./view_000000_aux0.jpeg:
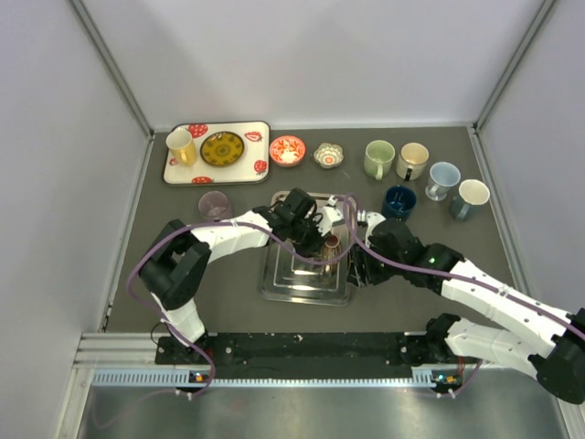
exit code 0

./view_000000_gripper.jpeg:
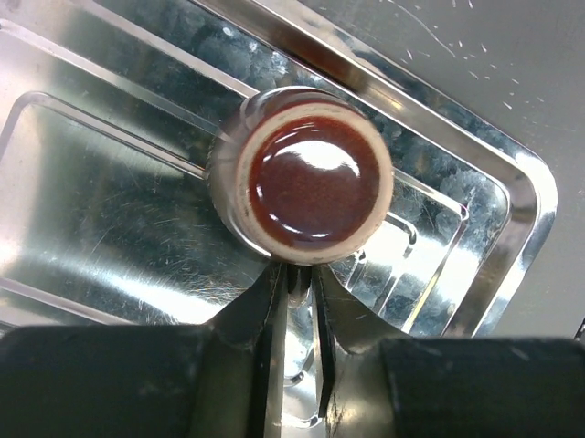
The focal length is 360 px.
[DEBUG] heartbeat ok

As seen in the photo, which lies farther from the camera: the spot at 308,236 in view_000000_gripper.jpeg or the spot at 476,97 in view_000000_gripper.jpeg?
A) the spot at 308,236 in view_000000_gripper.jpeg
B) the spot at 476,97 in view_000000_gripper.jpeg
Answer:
B)
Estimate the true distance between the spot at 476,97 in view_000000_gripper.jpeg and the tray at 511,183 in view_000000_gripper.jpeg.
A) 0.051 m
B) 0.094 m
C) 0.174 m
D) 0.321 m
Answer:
A)
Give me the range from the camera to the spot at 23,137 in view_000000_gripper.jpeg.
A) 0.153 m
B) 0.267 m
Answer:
A)
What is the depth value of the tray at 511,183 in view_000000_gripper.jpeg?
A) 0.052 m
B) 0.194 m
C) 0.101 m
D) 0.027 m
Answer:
B)
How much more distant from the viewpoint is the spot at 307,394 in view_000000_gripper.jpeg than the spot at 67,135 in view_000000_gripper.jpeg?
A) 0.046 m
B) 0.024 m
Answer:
A)
